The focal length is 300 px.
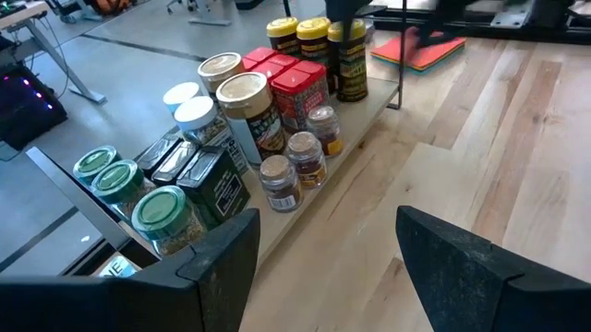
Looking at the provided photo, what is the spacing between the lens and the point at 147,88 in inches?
106.94

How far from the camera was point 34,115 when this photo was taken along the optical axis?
2402mm

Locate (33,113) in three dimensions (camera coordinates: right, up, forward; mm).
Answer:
(-2135, 442, 2393)

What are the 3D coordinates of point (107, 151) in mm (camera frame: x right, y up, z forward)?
(-192, 17, 300)

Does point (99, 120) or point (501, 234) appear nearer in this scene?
point (501, 234)

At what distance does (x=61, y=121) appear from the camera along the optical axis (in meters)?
2.569

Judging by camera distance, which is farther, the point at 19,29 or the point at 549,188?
the point at 19,29

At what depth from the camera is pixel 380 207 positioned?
369 millimetres

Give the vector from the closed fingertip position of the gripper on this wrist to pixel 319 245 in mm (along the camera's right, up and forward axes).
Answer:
(15, -72, 241)

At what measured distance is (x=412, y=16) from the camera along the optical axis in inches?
26.76

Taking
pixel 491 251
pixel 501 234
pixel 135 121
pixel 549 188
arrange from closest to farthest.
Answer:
pixel 491 251, pixel 501 234, pixel 549 188, pixel 135 121

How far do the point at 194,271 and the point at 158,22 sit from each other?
15.747 ft

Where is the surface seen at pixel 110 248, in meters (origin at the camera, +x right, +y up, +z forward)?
(-0.255, -0.109, 0.404)

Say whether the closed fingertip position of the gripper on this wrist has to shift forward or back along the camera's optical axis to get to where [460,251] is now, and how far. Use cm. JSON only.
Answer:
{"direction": "back", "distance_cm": 4.0}

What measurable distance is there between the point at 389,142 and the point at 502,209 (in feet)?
0.550

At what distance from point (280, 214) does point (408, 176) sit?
17.9cm

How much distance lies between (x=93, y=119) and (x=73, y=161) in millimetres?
544

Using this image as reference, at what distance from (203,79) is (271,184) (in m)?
0.170

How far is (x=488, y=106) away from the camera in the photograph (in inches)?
17.72

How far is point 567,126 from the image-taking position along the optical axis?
1.290ft

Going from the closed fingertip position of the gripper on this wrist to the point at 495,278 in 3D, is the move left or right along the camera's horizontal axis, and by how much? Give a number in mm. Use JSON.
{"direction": "right", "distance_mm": 29}

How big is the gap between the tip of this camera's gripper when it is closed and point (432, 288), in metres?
0.041

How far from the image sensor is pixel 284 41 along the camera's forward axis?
43.6 centimetres

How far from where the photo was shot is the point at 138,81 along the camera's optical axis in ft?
9.359

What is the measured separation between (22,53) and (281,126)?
119.98 inches

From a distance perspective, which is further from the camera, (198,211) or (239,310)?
(198,211)

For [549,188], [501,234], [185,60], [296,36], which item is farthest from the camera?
[185,60]
